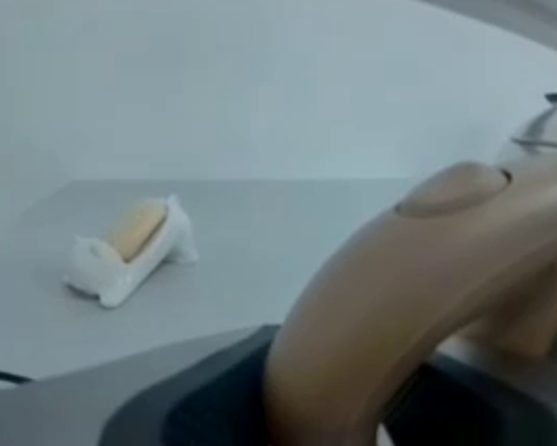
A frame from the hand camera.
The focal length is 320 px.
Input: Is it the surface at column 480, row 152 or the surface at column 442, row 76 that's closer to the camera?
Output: The surface at column 442, row 76
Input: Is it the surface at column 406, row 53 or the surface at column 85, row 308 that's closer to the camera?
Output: The surface at column 85, row 308
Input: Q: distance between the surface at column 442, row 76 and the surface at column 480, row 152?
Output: 322 millimeters
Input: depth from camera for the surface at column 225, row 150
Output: 794 millimeters
